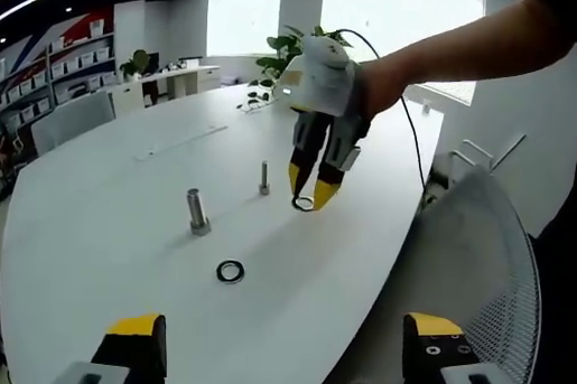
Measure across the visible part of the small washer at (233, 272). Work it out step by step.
True size ≈ 3.5 cm
Edge pixels: (216, 272), (244, 272)
Size in the image = 244 - 216 = 28 px
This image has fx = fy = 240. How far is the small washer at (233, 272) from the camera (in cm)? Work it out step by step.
Depth = focal length · true size / size in the image = 240 · 3.5 / 28 = 30.0 cm
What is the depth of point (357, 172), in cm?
49.0
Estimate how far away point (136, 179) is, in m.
0.43
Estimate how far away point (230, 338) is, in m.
0.21
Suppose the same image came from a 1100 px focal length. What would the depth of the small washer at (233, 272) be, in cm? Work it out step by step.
Depth = focal length · true size / size in the image = 1100 · 3.5 / 28 = 137.5 cm
